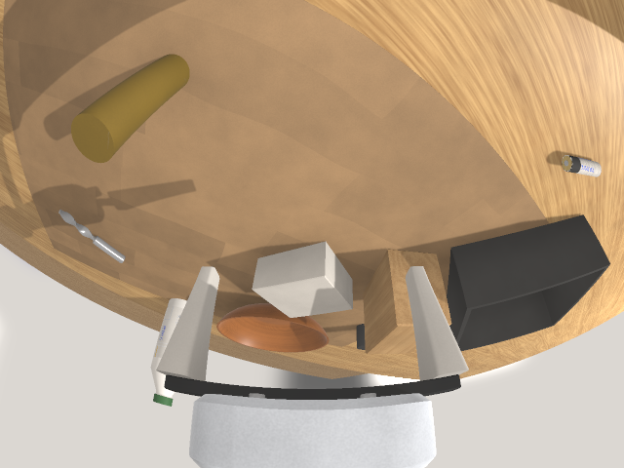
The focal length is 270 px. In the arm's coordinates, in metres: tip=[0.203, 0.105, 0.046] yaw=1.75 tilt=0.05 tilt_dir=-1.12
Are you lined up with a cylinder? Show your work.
Cylinder: pixel (127, 107)
Where the gripper would land: (319, 158)
Error right in the image: about -0.080 m
Error up in the image: about 0.074 m
Image right, in the arm's axes = (cos(yaw), sin(yaw)) = (cos(1.75), sin(1.75)) = (-0.178, 0.984)
Image up, in the arm's axes = (-sin(yaw), cos(yaw)) = (-0.984, -0.178)
Move = error right * image right + error up * image up = -0.080 * (-0.178, 0.984) + 0.074 * (-0.984, -0.178) = (-0.059, -0.092) m
Target = tip + move = (0.203, 0.105) + (-0.059, -0.092) = (0.144, 0.013) m
Distance to move = sqrt((-0.059)^2 + (-0.092)^2) = 0.109 m
Lined up (within 0.02 m)? 0.109 >= 0.02, so no
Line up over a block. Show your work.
Block: pixel (394, 301)
Where the gripper would land: (319, 158)
Error right in the image: about 0.069 m
Error up in the image: about -0.099 m
Image right, in the arm's axes = (cos(yaw), sin(yaw)) = (cos(1.75), sin(1.75)) = (-0.178, 0.984)
Image up, in the arm's axes = (-sin(yaw), cos(yaw)) = (-0.984, -0.178)
Move = error right * image right + error up * image up = 0.069 * (-0.178, 0.984) + (-0.099) * (-0.984, -0.178) = (0.085, 0.086) m
Target = tip + move = (0.203, 0.105) + (0.085, 0.086) = (0.288, 0.191) m
Distance to move = sqrt(0.085^2 + 0.086^2) = 0.121 m
Already lined up (within 0.02 m)? 0.121 >= 0.02, so no
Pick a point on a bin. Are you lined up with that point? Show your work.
Bin: pixel (519, 276)
Where the gripper would land: (319, 158)
Error right in the image: about 0.194 m
Error up in the image: about -0.072 m
Image right, in the arm's axes = (cos(yaw), sin(yaw)) = (cos(1.75), sin(1.75)) = (-0.178, 0.984)
Image up, in the arm's axes = (-sin(yaw), cos(yaw)) = (-0.984, -0.178)
Move = error right * image right + error up * image up = 0.194 * (-0.178, 0.984) + (-0.072) * (-0.984, -0.178) = (0.036, 0.204) m
Target = tip + move = (0.203, 0.105) + (0.036, 0.204) = (0.239, 0.309) m
Distance to move = sqrt(0.036^2 + 0.204^2) = 0.207 m
Lined up (within 0.02 m)? 0.207 >= 0.02, so no
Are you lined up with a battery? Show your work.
Battery: pixel (580, 166)
Where the gripper would land: (319, 158)
Error right in the image: about 0.222 m
Error up in the image: about 0.035 m (as if seen from straight overhead; perspective puts the point's pixel below the landing spot)
Image right, in the arm's axes = (cos(yaw), sin(yaw)) = (cos(1.75), sin(1.75)) = (-0.178, 0.984)
Image up, in the arm's axes = (-sin(yaw), cos(yaw)) = (-0.984, -0.178)
Move = error right * image right + error up * image up = 0.222 * (-0.178, 0.984) + 0.035 * (-0.984, -0.178) = (-0.074, 0.212) m
Target = tip + move = (0.203, 0.105) + (-0.074, 0.212) = (0.129, 0.317) m
Distance to move = sqrt((-0.074)^2 + 0.212^2) = 0.225 m
Lined up (within 0.02 m)? 0.225 >= 0.02, so no
